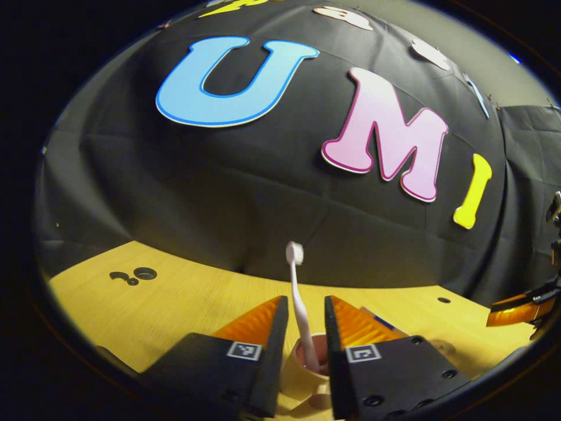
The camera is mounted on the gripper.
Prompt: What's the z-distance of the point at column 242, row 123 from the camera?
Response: 29.8 centimetres

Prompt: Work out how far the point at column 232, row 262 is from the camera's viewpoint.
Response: 39.1 centimetres

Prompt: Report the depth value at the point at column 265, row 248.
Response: 38.0 centimetres

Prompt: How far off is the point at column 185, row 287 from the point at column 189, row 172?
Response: 24.0 centimetres

